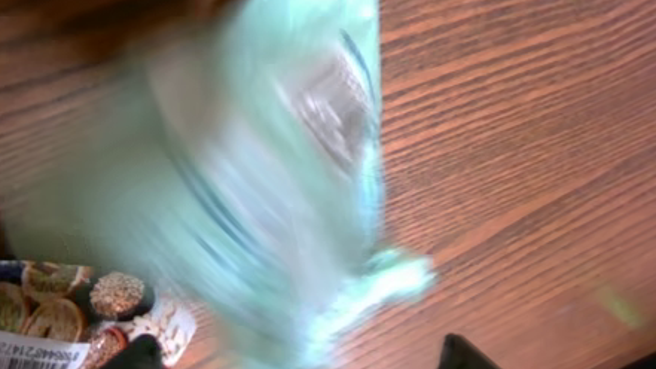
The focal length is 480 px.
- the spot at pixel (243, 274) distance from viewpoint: 16.9 centimetres
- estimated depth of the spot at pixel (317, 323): 20.0 centimetres
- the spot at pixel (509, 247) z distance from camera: 21.5 centimetres
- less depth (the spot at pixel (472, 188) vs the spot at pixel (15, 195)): the spot at pixel (15, 195)
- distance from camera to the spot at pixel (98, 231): 13.8 centimetres
